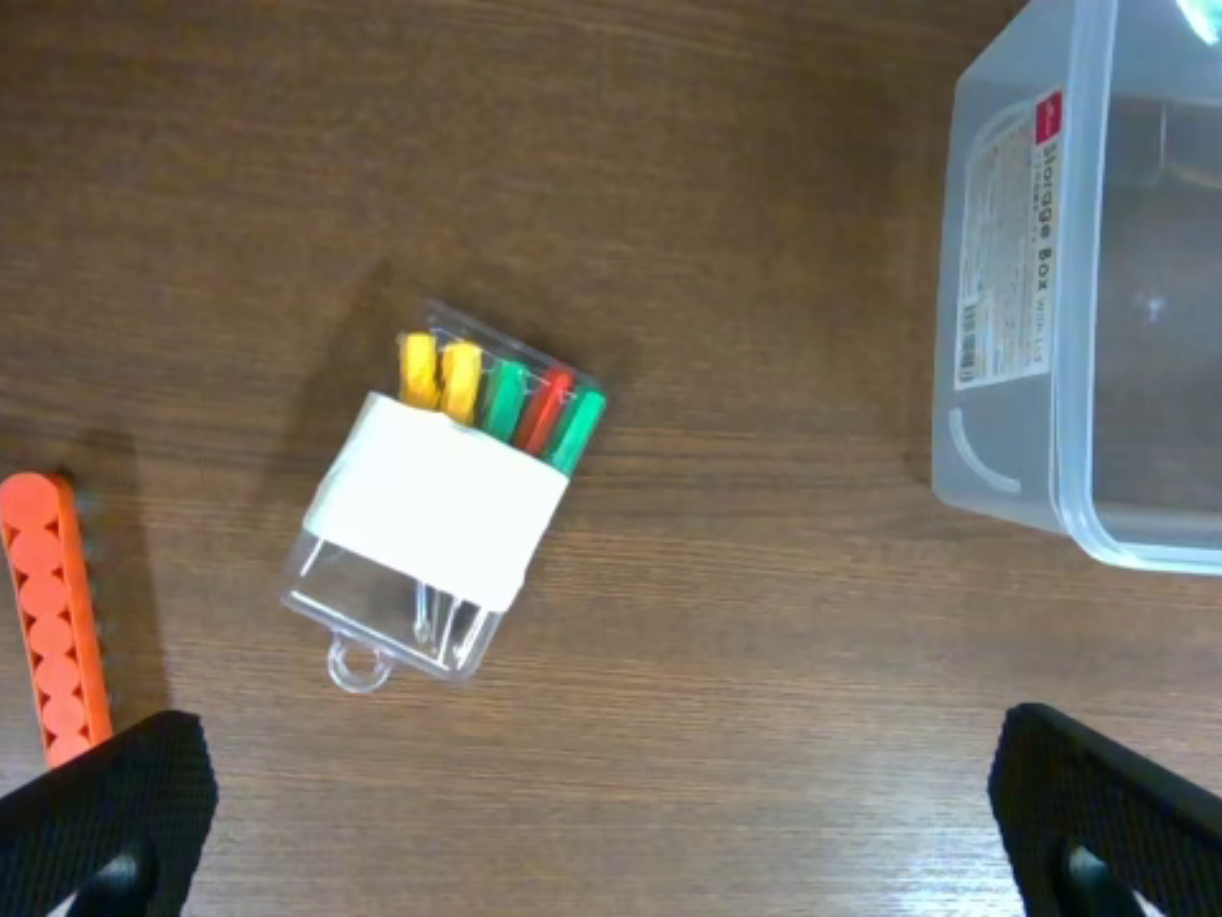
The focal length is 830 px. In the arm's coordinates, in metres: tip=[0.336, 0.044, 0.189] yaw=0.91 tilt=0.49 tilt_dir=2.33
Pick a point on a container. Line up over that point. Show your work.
Container: pixel (1179, 347)
Going straight down, the gripper lands at: (559, 569)
Error right in the picture ≈ 0.239 m
Error up in the picture ≈ 0.086 m
Picture right, in the arm's axes = (cos(yaw), sin(yaw)) = (cos(0.91), sin(0.91)) = (0.614, 0.790)
Picture up, in the arm's axes = (-sin(yaw), cos(yaw)) = (-0.790, 0.614)
Move = error right × picture right + error up × picture up = 0.239 × (0.614, 0.790) + 0.086 × (-0.790, 0.614) = (0.079, 0.242) m
Target = tip + move = (0.336, 0.044) + (0.079, 0.242) = (0.415, 0.286) m
Distance to move = √(0.079² + 0.242²) = 0.255 m
Lined up before the move (within 0.02 m)? 0.255 ≥ 0.02, so no
